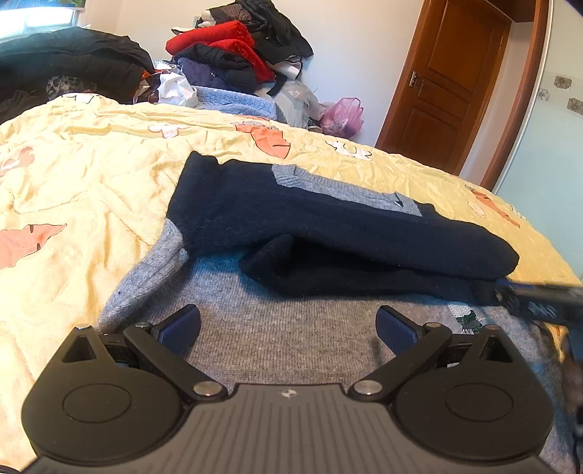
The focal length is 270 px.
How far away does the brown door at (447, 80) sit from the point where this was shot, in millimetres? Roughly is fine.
1725mm
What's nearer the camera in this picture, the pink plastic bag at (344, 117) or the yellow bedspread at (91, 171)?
The yellow bedspread
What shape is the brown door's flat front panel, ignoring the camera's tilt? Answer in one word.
Rectangular
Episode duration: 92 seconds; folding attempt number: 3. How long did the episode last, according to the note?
The episode lasted 92 seconds.
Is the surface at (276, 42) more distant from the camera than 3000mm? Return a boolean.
False
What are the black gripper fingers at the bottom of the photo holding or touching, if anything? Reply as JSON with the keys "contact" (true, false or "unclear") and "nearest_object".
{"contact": "unclear", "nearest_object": "dark grey garment"}
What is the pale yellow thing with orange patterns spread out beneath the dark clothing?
It is a patterned bed sheet or bedspread.
